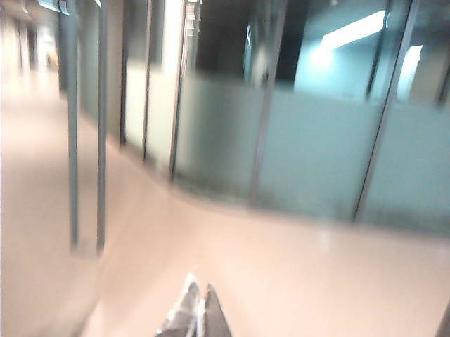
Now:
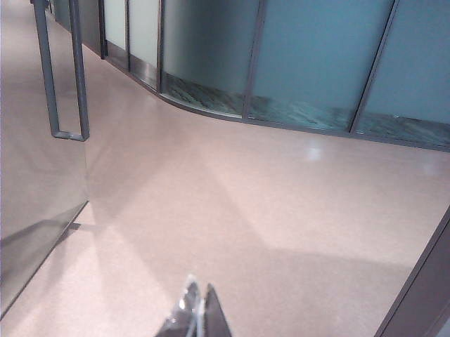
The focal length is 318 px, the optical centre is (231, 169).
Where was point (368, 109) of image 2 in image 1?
[370, 199]
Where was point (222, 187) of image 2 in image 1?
[228, 287]
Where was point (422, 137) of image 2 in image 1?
[426, 226]
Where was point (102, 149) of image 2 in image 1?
[114, 244]
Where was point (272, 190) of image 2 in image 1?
[277, 289]
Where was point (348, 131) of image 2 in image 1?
[352, 221]
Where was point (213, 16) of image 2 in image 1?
[222, 119]
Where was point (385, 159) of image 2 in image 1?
[391, 252]
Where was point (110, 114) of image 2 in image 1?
[125, 205]
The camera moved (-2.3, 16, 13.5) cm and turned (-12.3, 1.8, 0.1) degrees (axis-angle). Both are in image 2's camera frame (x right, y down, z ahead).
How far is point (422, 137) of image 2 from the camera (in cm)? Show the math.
Same point in image 1: (426, 226)
Lens distortion: small
Corrected for the turn = (426, 226) rotated by (12.3, -1.8, -0.1) degrees = (410, 156)
Parallax in y = 156 - 137 = 19 px
Pixels from centre = 156 - 169 = -13 px
Depth = (focal length × move down - pixels from centre × move ahead) / parallax = (318 × 16 - (-13) × 13.5) / 19 = (5088 - (-175.5)) / 19 = 5263.5 / 19 = 277.0 cm
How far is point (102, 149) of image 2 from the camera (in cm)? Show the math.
Same point in image 1: (114, 244)
Lens distortion: small
Corrected for the turn = (114, 244) rotated by (12.3, -1.8, -0.1) degrees = (106, 175)
Parallax in y = 175 - 149 = 26 px
Pixels from centre = 175 - 169 = 6 px
Depth = (focal length × move down - pixels from centre × move ahead) / parallax = (318 × 16 - 6 × 13.5) / 26 = (5088 - 81) / 26 = 5007 / 26 = 192.6 cm
